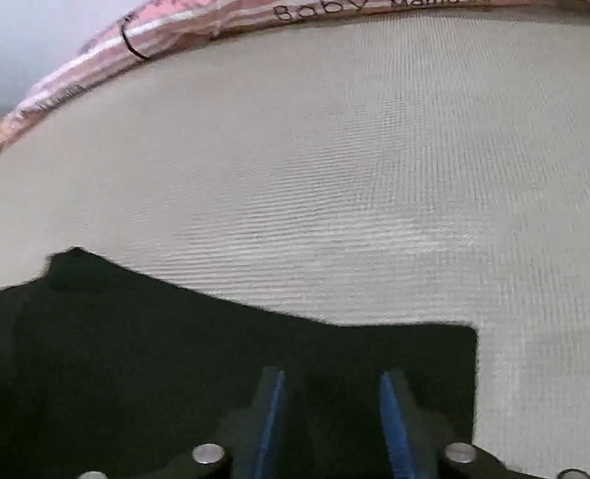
Input: How far is pixel 541,70 from me, looking through this camera in cm? A rough figure will do. Number only.
Output: 23
Input: How far is pixel 119,236 from me, looking through this camera in cm? A rough figure will do. Number only.
Output: 26
Input: How far is pixel 565,369 from me, looking through this camera in cm? A rough figure will do. Number only.
Output: 12
Input: How far is pixel 57,23 from me, looking through this camera in cm? A rough figure will do. Number only.
Output: 60
